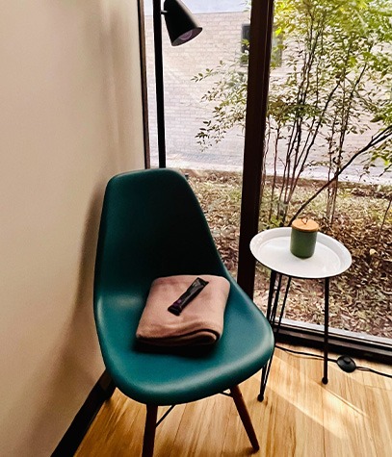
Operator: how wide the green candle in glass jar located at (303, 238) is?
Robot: 7.4 cm, roughly.
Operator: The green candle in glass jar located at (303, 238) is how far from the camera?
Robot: Approximately 161.6 cm.
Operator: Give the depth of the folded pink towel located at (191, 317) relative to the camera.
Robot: Looks like 148.2 cm.
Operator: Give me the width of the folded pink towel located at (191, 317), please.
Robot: My estimate is 26.3 cm.
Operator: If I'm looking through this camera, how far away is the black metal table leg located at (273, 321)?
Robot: Roughly 177.3 cm.
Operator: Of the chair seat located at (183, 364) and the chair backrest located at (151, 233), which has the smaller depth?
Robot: The chair seat is closer.
